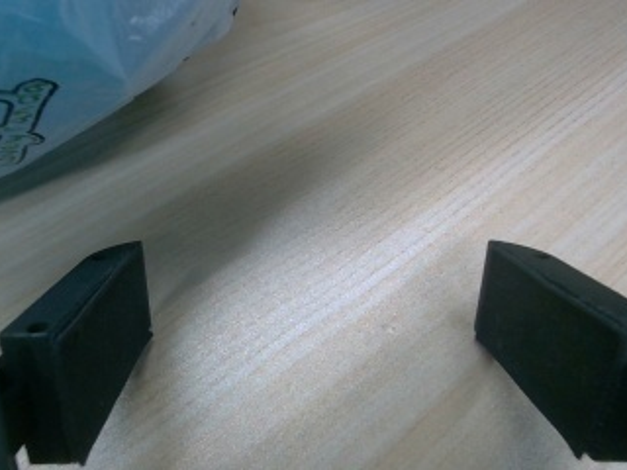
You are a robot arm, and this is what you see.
(1) Pixel (281,328) and pixel (512,122): which of them is farther from the lens?
Solution: Pixel (512,122).
(2) Let me know the depth of pixel (484,81). Report lengths in millimetres.
Solution: Approximately 154 millimetres.
(3) Order pixel (443,329) and pixel (465,187) by distance to the camera: which is closest?
Solution: Pixel (443,329).
(4) What's the length of the vector from pixel (512,122) to pixel (443,329) (millimetres)?
Solution: Approximately 78 millimetres.
(5) How far is pixel (238,163) from me, looking through this camera (millimetres)?
Solution: Approximately 128 millimetres.
(6) What is the distance between the camera and pixel (214,279) (millimetres)?
Solution: Approximately 109 millimetres.
